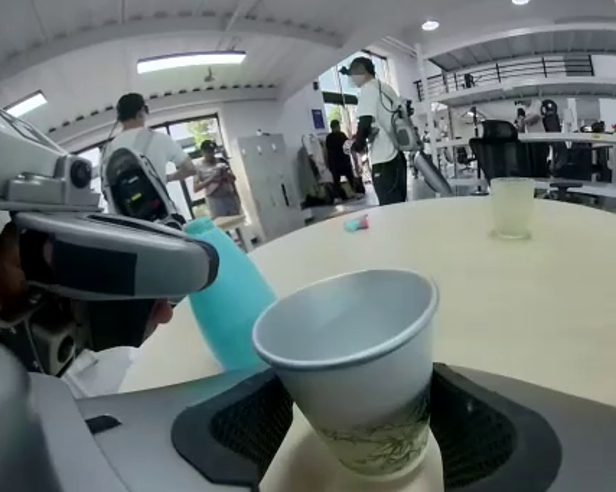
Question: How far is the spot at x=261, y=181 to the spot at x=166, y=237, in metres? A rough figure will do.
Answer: 3.96 metres

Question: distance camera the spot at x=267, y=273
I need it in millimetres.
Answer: 428 millimetres

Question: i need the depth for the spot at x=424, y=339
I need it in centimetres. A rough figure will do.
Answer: 6 centimetres

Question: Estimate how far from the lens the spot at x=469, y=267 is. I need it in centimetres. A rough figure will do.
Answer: 24 centimetres

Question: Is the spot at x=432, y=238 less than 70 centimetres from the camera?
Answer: yes

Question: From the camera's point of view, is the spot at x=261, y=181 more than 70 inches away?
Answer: yes

